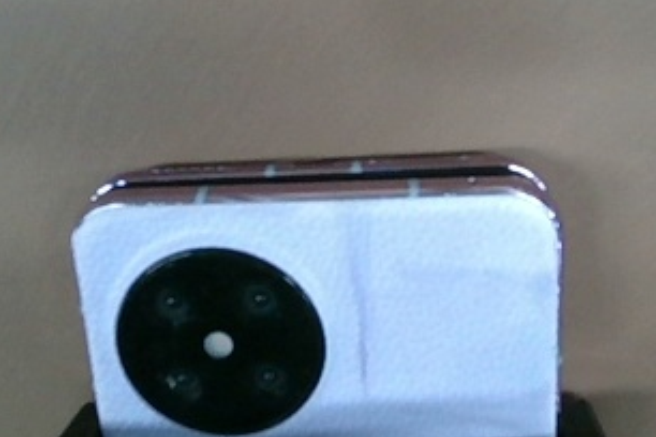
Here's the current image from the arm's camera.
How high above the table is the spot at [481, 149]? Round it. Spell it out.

zero centimetres

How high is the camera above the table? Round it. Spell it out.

thirteen centimetres

